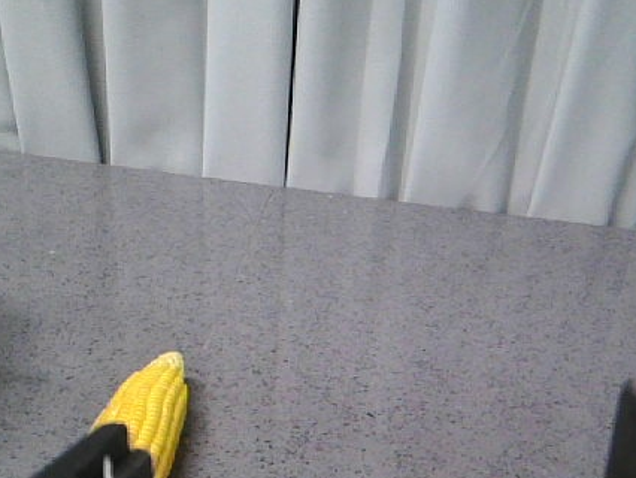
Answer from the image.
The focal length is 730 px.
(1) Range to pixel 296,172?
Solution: 32 in
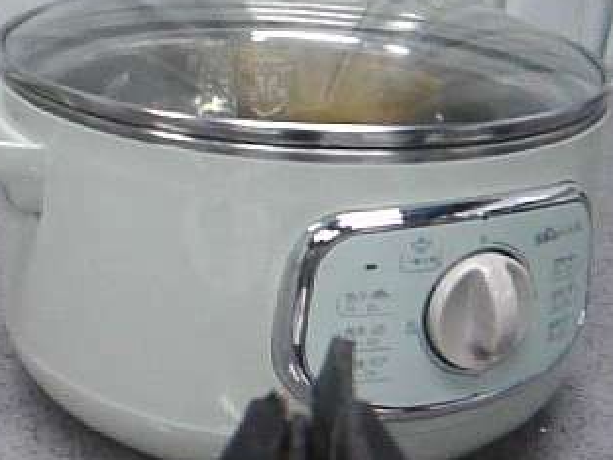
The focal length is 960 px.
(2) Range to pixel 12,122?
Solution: 13 in
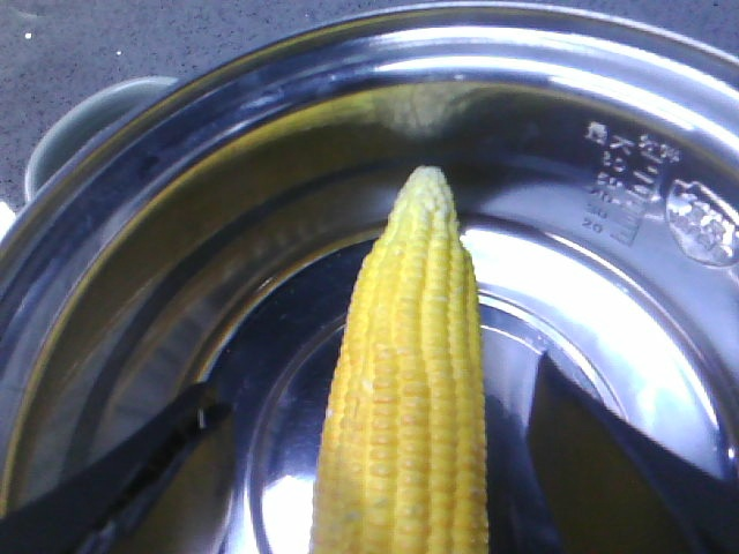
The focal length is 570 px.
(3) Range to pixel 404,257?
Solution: 6 in
